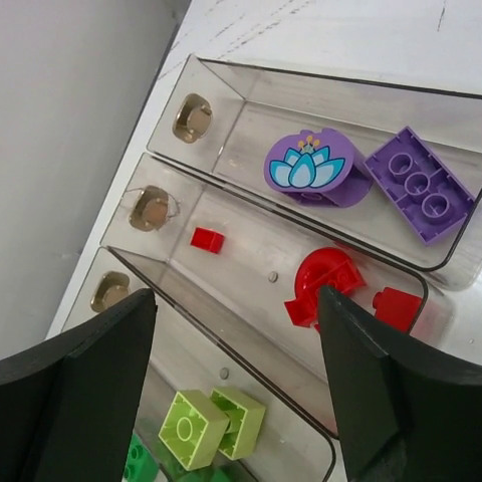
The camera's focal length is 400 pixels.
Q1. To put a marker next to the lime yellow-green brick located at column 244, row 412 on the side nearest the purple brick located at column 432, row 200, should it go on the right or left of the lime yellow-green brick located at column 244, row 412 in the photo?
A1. right

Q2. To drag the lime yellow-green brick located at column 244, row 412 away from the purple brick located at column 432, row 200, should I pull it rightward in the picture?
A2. no

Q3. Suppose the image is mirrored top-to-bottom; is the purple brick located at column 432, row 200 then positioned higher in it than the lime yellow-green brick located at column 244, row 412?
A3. no

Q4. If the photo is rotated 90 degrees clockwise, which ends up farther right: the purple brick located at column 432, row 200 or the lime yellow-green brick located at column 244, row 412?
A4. the purple brick

